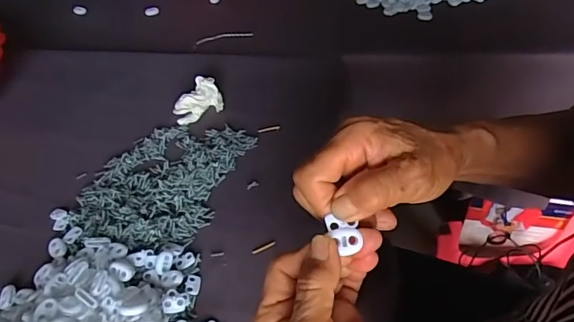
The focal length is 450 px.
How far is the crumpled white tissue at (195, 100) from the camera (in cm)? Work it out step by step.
Opposite edges: (173, 113), (220, 92)
Real span ~ 6.3 cm
Apparent span = sqrt((220 - 173)**2 + (113 - 92)**2) = 51 px
Depth = focal length * real span / apparent span = 450 * 6.3 / 51 = 55.6 cm
